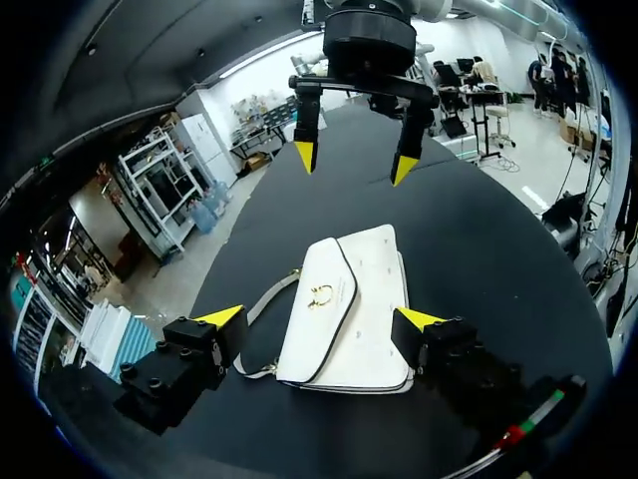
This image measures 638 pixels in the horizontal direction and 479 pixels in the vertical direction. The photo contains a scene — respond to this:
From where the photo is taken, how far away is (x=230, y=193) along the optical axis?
4.22 metres

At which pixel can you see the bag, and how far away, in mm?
[343,309], 207 mm

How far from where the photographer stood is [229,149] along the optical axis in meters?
4.83

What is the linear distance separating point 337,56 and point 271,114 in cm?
555.8

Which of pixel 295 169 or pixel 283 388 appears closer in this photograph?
pixel 283 388

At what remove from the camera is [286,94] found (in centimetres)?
454.9

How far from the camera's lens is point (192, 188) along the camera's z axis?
3566 millimetres

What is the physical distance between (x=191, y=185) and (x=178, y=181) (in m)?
0.31

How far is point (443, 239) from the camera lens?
0.956ft

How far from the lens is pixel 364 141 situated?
31.62 inches

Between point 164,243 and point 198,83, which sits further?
point 198,83

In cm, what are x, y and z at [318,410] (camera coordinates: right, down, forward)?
(0.0, 19.3, 17.7)

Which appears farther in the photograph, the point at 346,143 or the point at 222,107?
the point at 222,107

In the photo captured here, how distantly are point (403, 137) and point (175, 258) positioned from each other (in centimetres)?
362.5

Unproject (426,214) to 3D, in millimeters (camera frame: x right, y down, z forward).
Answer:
(194, -42, 347)

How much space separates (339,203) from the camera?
0.49 m

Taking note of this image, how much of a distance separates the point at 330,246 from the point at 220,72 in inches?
251.45

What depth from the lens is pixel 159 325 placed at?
169.6cm
